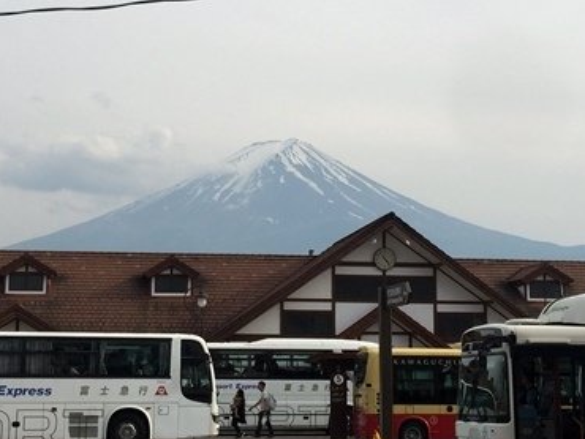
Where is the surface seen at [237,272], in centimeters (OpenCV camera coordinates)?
(-234, 227, 5006)

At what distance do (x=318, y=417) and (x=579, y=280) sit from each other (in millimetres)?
18794

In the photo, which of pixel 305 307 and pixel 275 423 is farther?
pixel 305 307

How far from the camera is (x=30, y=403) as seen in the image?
29.8 meters

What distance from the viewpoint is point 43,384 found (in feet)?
98.1

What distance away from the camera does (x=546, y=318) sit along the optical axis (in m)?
23.8

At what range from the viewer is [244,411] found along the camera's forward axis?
3687 centimetres

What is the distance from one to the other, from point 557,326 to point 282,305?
24.9m

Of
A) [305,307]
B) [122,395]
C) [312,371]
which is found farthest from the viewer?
[305,307]

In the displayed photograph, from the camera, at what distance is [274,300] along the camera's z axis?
151ft

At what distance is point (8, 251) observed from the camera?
49.1 m

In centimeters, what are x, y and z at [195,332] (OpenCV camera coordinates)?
(-384, 446, 4612)

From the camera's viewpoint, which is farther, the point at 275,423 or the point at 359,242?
the point at 359,242

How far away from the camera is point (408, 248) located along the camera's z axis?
48177mm

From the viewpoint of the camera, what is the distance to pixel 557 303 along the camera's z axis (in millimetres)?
23813

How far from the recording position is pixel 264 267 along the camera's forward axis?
50732 mm

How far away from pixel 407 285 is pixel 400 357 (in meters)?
19.4

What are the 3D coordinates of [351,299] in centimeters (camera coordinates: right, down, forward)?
(237, 320, 4690)

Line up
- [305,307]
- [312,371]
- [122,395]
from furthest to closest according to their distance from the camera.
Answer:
[305,307], [312,371], [122,395]

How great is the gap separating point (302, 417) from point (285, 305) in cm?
848

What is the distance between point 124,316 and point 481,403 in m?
27.0

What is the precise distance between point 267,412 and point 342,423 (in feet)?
7.68

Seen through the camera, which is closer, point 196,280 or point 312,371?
point 312,371
